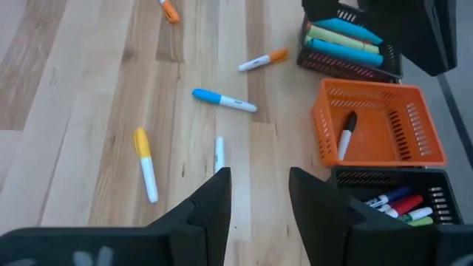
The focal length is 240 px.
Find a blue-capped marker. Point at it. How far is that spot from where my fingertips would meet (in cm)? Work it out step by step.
Where the fingertips would meet: at (260, 175), depth ≈ 10.9 cm
Blue-capped marker: at (205, 95), depth ≈ 31.3 cm
Ahead = object depth − fingertip depth = 31.3 − 10.9 = 20.4 cm
Right of the fingertips ≈ -5.1 cm
Down from the fingertips ≈ -6.9 cm
Total distance = √(ahead² + right² + down²) = √(20.4² + (-5.1)² + (-6.9)²) = 22.1 cm
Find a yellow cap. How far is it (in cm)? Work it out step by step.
Location: (142, 145)
Edges: (137, 128), (144, 156)
Span in the image = √((144 − 137)² + (156 − 128)²) = 29 px
Actual span ≈ 3.5 cm
Distance from the camera = focal length × actual span / span in the image = 240 × 3.5 / 29 = 29.0 cm
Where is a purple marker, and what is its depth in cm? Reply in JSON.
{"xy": [393, 195], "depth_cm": 30.5}
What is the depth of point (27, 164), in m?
0.257
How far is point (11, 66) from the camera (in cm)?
29.2
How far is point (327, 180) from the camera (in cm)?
28.5
